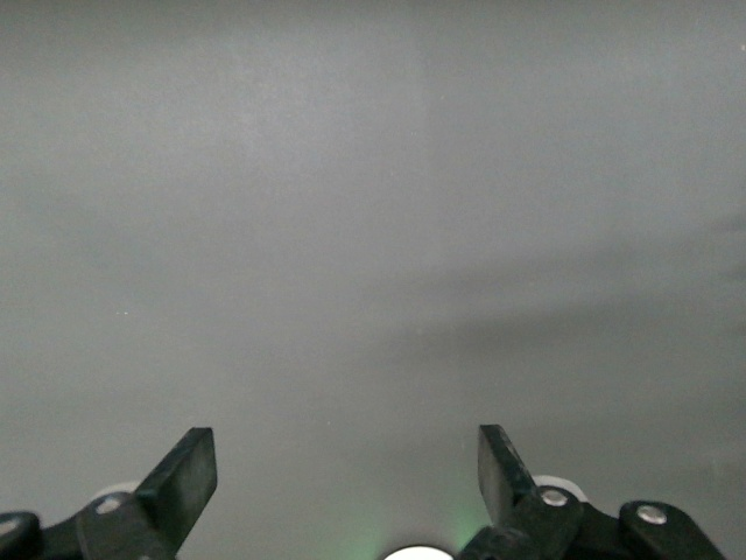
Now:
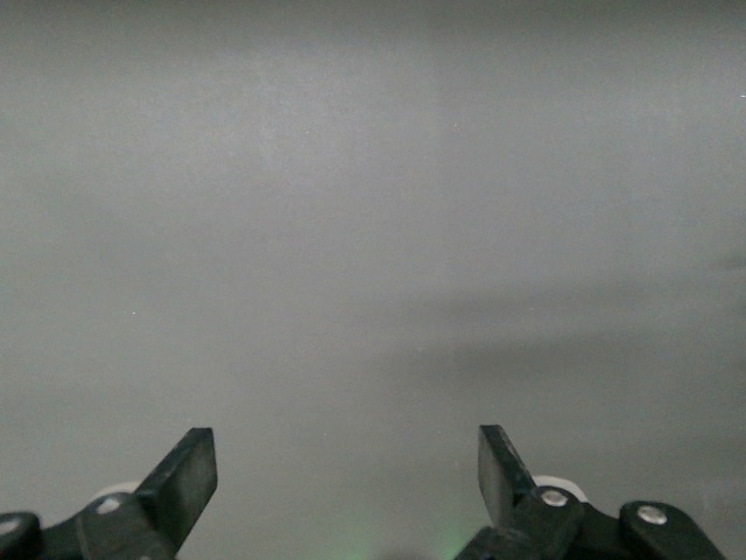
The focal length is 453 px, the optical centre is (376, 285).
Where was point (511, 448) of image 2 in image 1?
on the gripper
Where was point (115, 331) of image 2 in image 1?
[109, 333]
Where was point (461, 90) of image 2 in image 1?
[446, 61]
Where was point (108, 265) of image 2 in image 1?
[96, 266]
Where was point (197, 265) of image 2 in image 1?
[186, 260]
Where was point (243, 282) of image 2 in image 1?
[234, 275]
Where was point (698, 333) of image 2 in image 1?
[703, 298]
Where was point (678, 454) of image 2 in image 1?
[686, 421]
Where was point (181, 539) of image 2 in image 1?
on the gripper
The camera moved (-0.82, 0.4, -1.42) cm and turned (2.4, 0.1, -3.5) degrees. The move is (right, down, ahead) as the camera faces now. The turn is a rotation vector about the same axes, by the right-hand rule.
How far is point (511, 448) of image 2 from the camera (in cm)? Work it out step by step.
Same point in image 1: it moves with the camera, so can't triangulate
Depth by eye: about 13.2 cm
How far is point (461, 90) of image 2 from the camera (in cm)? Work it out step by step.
Same point in image 1: (446, 61)
Lens distortion: small
Corrected for the turn = (446, 61) rotated by (-2.4, -0.1, 3.5) degrees = (457, 89)
Shift in x = 457 - 461 = -4 px, too small to triangulate
Depth by eye: about 54.5 cm
